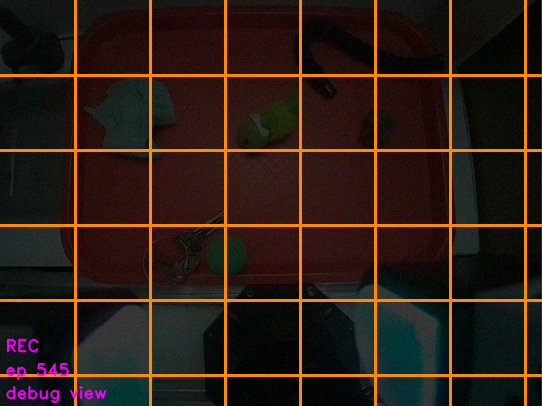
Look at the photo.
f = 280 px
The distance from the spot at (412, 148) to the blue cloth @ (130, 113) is 30.1 centimetres.
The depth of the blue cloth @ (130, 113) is 27.1 centimetres.
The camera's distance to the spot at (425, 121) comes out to 30.5 centimetres.
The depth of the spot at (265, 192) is 29.5 centimetres.
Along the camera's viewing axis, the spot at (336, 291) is 28.3 centimetres out.
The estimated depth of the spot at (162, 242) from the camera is 28.7 centimetres.
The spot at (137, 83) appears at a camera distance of 29.3 centimetres.
